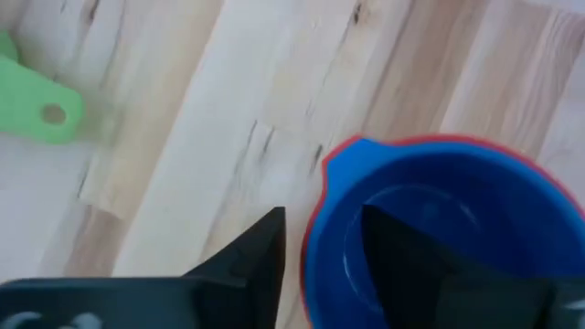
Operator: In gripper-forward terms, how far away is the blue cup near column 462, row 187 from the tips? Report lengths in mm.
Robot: roughly 8 mm
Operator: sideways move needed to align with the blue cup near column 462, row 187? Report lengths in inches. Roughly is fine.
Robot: right by 2 in
